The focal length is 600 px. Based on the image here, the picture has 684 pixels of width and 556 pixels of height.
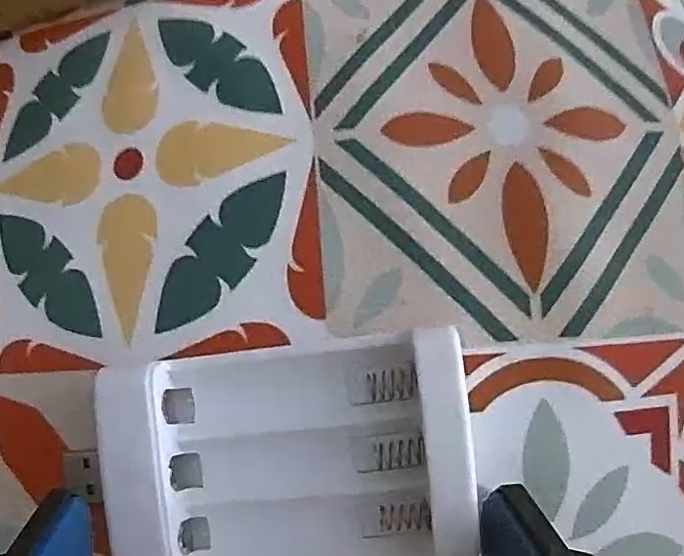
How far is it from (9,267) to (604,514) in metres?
0.153

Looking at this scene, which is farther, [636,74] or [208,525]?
[636,74]

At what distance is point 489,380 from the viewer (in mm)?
123

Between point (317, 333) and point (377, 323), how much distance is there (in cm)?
1.3

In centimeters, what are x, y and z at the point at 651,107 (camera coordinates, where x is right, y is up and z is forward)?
(7.7, 4.3, 13.2)

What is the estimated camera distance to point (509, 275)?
127 millimetres

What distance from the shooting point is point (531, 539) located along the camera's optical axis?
0.089 meters

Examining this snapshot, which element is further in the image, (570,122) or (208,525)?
(570,122)

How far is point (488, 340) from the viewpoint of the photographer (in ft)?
0.409

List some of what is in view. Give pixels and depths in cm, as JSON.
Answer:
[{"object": "white three-slot battery charger", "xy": [285, 464], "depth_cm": 11.3}]

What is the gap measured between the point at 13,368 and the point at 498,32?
0.478 feet

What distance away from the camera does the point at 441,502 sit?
0.346 ft

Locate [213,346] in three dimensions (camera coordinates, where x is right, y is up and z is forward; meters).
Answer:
(-0.028, -0.015, 0.129)

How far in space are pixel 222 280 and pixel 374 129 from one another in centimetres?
4.9

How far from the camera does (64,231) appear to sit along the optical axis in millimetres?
136

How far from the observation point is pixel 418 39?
0.455ft

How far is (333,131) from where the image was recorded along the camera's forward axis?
0.135 metres
